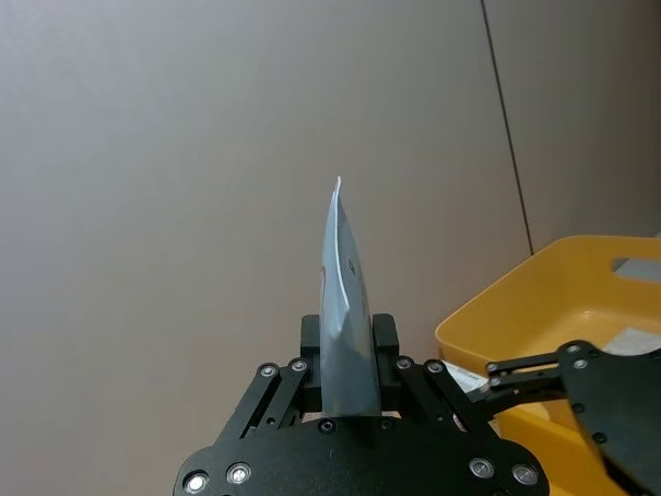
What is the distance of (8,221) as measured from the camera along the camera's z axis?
0.281 m

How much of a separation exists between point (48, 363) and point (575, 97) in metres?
0.690

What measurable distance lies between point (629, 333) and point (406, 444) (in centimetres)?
55.2

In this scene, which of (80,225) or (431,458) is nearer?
(431,458)

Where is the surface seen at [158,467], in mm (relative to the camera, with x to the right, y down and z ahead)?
(-138, 177, 345)

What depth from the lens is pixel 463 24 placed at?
1.573 feet

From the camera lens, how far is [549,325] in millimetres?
587

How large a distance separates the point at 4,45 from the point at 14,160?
72 mm

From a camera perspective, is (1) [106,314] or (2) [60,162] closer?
(2) [60,162]

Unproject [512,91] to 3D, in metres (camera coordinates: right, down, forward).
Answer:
(0.229, -0.197, 0.534)

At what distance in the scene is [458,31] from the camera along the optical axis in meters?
0.475

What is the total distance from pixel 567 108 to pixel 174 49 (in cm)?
52.8

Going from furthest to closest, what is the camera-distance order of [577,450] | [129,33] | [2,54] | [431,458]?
[577,450], [129,33], [2,54], [431,458]

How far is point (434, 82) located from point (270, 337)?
0.319 metres

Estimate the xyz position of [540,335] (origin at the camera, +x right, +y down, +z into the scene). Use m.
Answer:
(0.284, 0.119, 0.576)

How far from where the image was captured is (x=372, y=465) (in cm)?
10.8

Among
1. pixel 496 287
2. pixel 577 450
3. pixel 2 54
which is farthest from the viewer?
pixel 496 287

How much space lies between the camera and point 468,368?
0.434 metres

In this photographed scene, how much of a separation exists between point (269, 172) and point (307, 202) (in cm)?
4.6

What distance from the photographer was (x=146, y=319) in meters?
0.332

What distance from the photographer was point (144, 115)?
1.043 feet

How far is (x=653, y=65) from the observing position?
70.7 centimetres

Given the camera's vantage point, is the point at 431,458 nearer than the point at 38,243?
Yes
